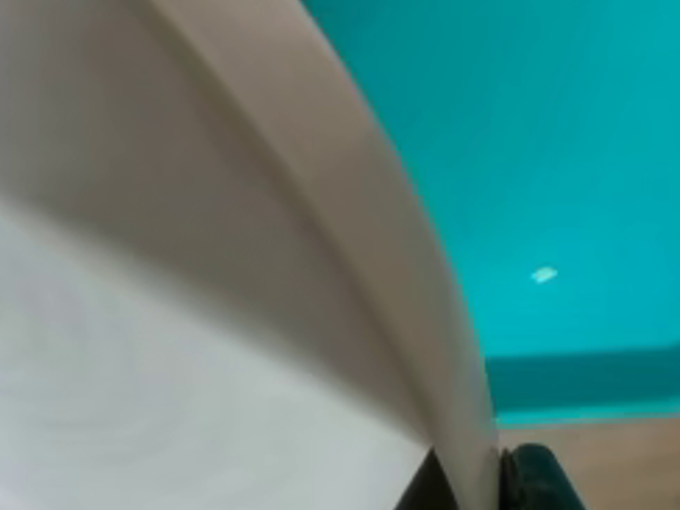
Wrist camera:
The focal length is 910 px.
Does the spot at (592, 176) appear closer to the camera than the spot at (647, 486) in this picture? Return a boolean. true
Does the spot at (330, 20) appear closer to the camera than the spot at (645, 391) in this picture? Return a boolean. true
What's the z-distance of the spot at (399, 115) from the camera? 9.2 inches
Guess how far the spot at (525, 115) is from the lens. 9.2 inches
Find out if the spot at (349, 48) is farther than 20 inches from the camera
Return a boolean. false
